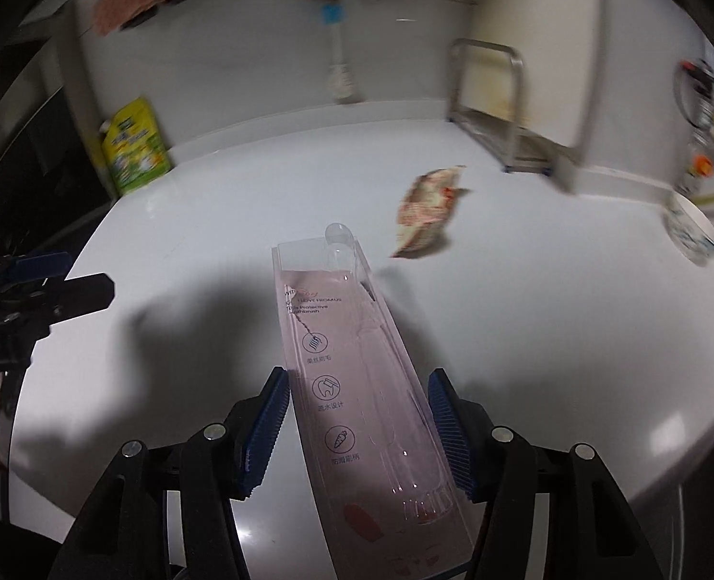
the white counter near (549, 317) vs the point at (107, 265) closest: white counter near (549, 317)
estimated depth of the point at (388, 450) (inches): 4.0
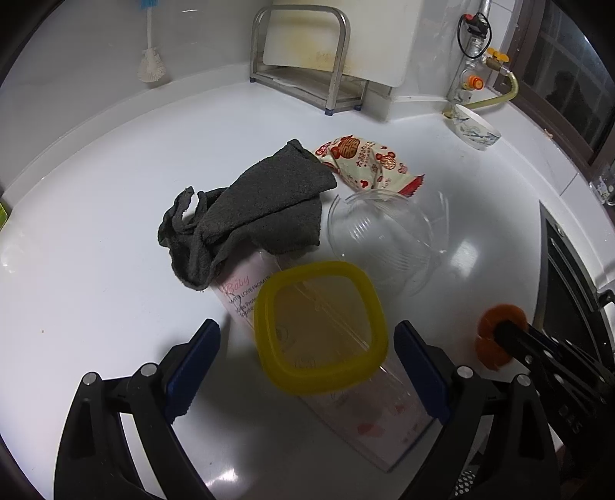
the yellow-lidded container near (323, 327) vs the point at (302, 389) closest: point at (302, 389)
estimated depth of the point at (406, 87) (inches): 11.8
